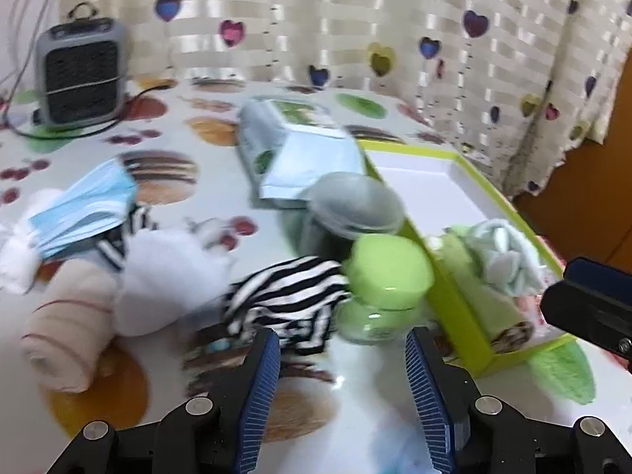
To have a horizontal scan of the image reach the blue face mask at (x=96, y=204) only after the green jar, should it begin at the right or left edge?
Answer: right
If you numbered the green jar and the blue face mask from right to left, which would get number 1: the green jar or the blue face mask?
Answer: the green jar
